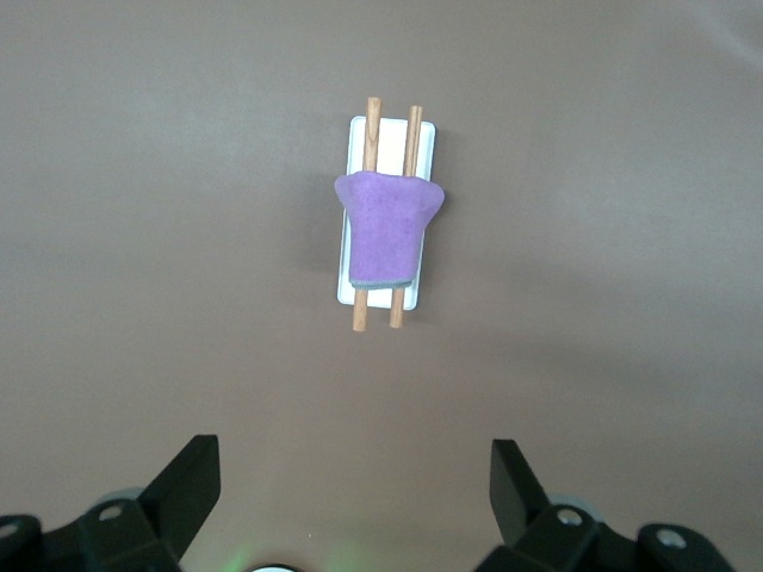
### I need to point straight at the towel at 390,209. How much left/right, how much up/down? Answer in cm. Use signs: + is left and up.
[-1.5, +11.9]

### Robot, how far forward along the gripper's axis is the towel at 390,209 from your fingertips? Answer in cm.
32.6

